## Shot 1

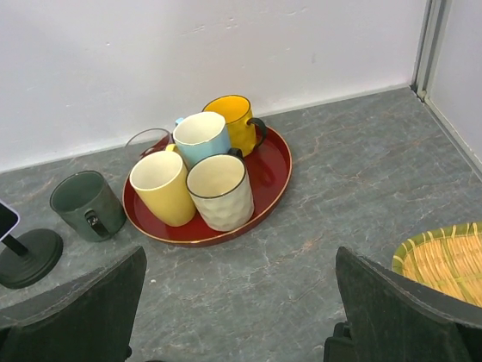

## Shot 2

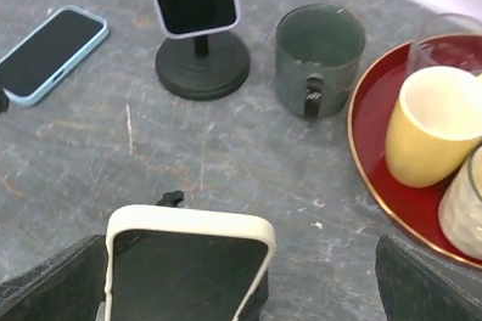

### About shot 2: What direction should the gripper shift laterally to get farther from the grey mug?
Left

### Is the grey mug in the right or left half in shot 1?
Left

